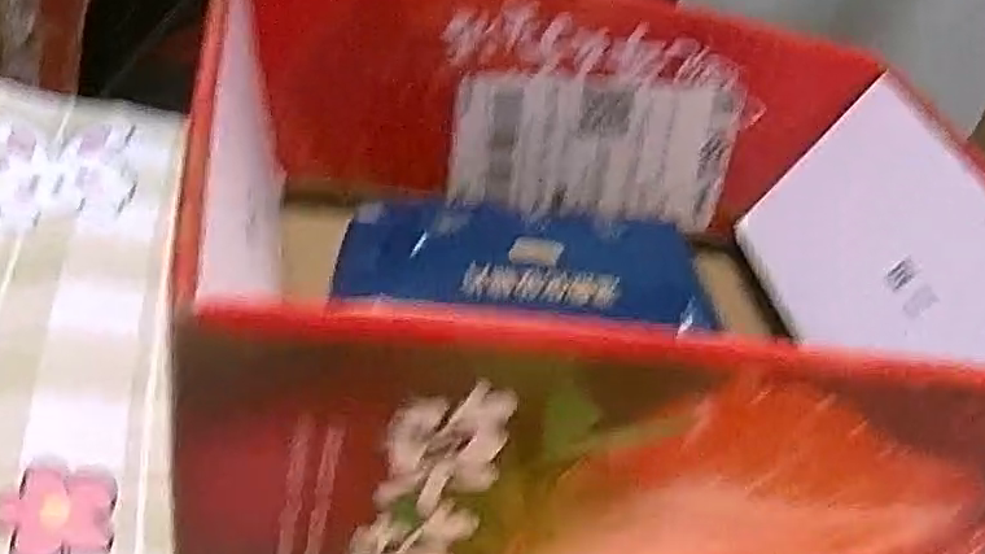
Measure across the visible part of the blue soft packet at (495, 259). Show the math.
Real span ≈ 14.6 cm
Edges: (338, 245), (701, 278)
Apparent span = √((701 - 338)² + (278 - 245)²) = 364 px
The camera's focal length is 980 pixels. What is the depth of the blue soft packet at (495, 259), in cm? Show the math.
Depth = focal length · real span / apparent span = 980 · 14.6 / 364 = 39.3 cm
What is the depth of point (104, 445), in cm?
30.2
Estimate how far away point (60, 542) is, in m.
0.270
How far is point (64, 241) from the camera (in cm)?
36.6
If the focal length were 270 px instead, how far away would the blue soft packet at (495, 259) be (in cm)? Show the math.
Depth = focal length · real span / apparent span = 270 · 14.6 / 364 = 10.8 cm
